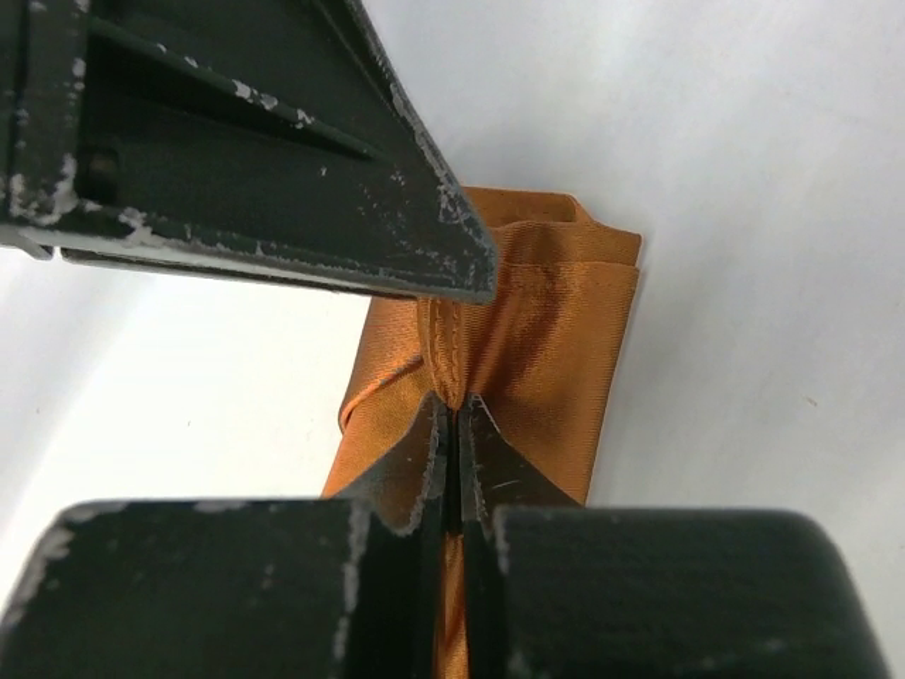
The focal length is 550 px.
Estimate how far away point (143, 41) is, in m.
0.070
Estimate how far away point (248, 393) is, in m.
0.212
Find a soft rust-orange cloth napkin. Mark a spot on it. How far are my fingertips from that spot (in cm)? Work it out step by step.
Where the fingertips would meet: pixel (448, 394), depth ≈ 14.9 cm
Soft rust-orange cloth napkin: pixel (539, 350), depth ≈ 14.9 cm
Ahead = object depth - fingertip depth = 14.9 - 14.9 = 0.0 cm
Right of the fingertips ≈ 2.5 cm
Down from the fingertips ≈ -1.2 cm
Total distance = √(ahead² + right² + down²) = √(0.0² + 2.5² + (-1.2)²) = 2.8 cm
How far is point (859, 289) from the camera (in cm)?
14.5
